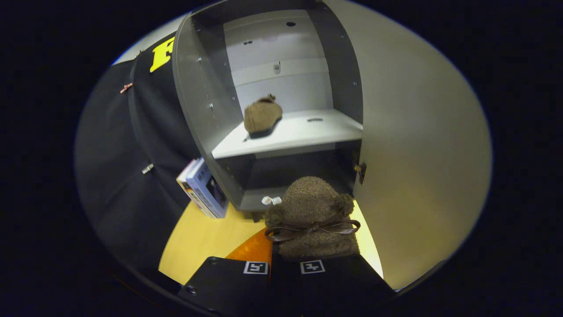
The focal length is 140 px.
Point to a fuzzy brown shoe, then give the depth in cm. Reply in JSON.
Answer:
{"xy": [312, 215], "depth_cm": 11.6}

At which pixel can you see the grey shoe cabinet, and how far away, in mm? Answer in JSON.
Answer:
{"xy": [206, 110], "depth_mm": 274}

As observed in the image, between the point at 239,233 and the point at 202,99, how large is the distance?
475 mm

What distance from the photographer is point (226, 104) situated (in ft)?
1.23

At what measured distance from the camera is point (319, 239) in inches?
3.67

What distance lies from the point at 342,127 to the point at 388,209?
20.9 cm

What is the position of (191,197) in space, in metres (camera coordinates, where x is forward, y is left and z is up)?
(0.415, 0.327, -0.134)

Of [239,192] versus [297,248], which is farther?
[239,192]

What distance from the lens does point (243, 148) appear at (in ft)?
0.92

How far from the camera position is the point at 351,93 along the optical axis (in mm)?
286

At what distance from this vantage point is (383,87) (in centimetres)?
13.4

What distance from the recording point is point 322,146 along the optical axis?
555 millimetres

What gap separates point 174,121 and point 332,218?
0.86 m

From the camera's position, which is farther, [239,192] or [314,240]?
[239,192]

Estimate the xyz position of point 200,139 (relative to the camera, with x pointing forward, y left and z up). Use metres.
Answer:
(0.254, 0.172, 0.057)

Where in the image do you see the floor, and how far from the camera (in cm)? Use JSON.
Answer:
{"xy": [202, 238], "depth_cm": 41.6}

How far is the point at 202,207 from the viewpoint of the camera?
443 mm

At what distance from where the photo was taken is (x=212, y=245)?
388mm

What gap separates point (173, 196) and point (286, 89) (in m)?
1.04

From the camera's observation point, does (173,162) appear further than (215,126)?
Yes
